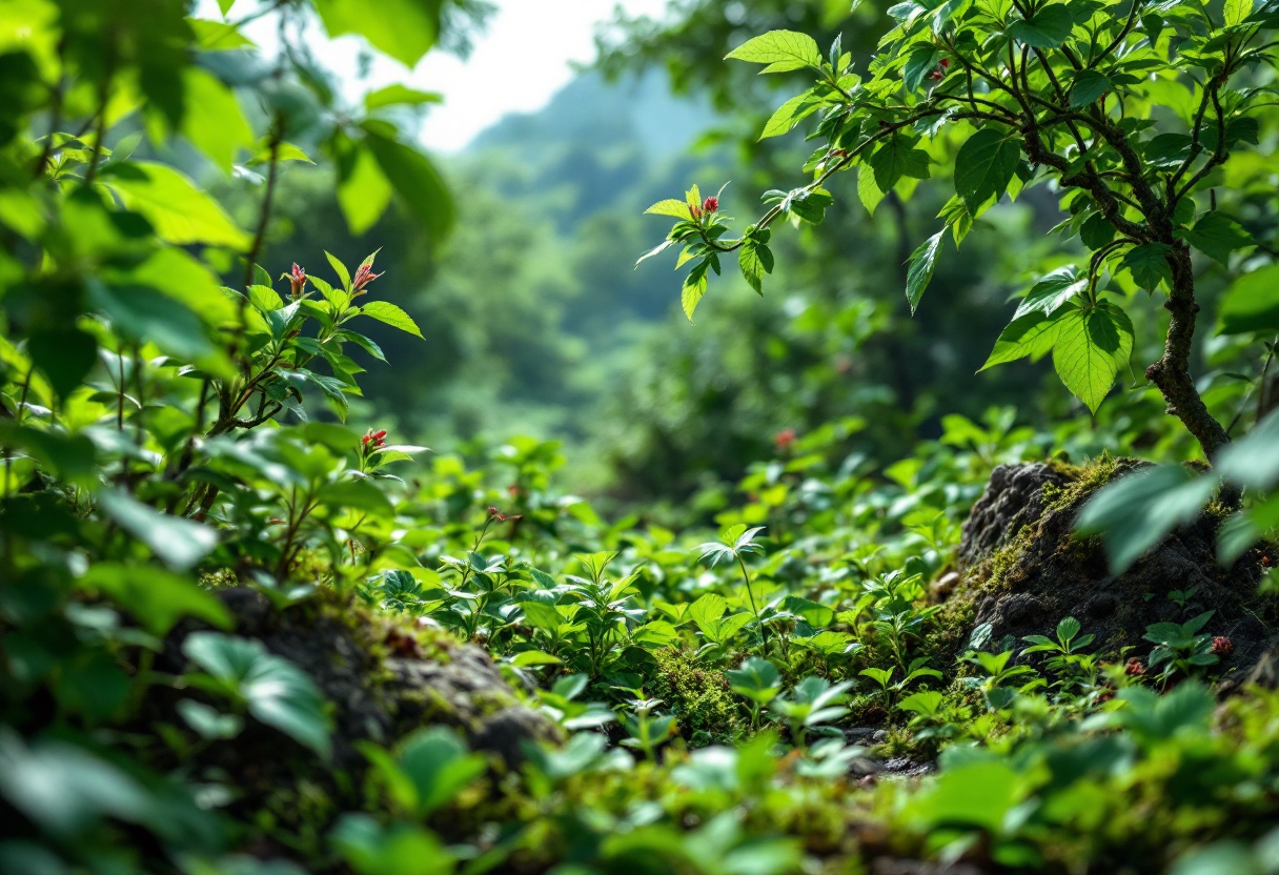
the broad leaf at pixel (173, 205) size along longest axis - 11 centimeters.
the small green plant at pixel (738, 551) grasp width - 5 centimeters.
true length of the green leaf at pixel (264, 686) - 10 centimeters.
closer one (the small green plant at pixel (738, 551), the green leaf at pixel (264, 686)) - The green leaf.
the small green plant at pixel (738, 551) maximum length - 13 centimeters.
